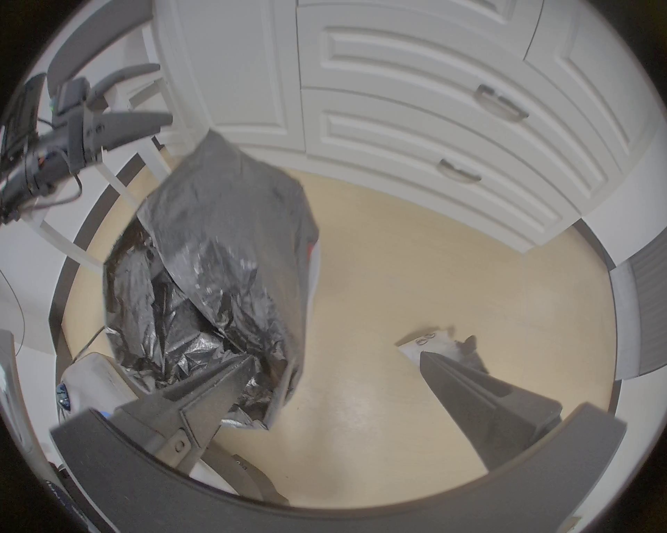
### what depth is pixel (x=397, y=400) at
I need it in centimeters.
about 30.7 centimeters

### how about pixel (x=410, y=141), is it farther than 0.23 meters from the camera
yes

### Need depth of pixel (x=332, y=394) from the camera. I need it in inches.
about 12.3 inches

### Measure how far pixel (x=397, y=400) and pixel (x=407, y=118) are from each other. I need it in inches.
about 22.9 inches

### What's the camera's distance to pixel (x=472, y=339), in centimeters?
about 28.8 centimeters

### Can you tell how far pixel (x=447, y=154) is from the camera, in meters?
about 0.319 meters

